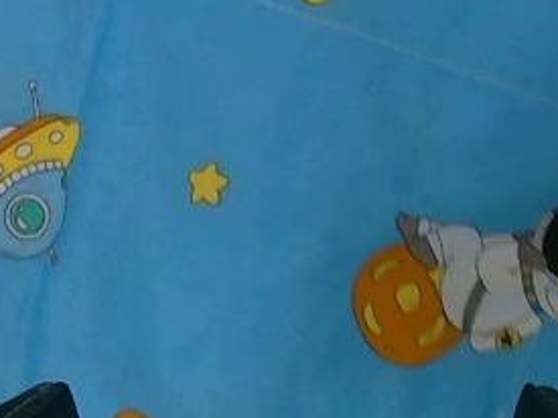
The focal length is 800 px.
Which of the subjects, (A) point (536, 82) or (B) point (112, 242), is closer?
(A) point (536, 82)

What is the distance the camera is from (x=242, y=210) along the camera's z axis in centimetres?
24.0

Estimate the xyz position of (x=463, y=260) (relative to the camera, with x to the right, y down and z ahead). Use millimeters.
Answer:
(53, 15, 230)

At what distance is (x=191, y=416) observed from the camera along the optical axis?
9.69 inches

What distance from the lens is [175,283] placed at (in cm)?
24.5

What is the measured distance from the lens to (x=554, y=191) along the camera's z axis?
0.738ft

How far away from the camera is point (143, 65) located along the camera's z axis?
243mm

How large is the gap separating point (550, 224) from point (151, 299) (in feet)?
0.395

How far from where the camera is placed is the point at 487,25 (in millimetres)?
226

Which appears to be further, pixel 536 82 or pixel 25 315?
pixel 25 315

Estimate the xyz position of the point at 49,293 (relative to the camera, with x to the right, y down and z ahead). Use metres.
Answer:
(-0.072, 0.027, 0.252)

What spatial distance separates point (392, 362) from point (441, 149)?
0.064m

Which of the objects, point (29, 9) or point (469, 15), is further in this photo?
point (29, 9)

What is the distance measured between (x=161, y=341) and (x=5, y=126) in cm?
8.2

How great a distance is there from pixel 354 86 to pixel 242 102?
1.29 inches

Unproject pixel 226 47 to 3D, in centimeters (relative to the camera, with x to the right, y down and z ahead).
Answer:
(-1.5, -4.6, 23.9)

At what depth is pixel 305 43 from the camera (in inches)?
9.25

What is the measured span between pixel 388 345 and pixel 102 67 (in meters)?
0.119

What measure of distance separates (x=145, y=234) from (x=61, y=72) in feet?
0.181

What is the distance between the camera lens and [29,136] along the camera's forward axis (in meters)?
0.251

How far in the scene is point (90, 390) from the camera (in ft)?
0.824
